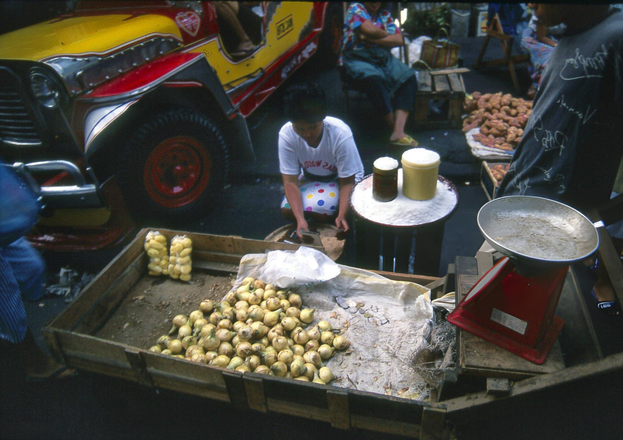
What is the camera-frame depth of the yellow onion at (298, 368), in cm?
218.4
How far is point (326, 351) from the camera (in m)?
2.30
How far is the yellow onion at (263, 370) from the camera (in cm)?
221.9
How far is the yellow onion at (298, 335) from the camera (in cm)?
238.5
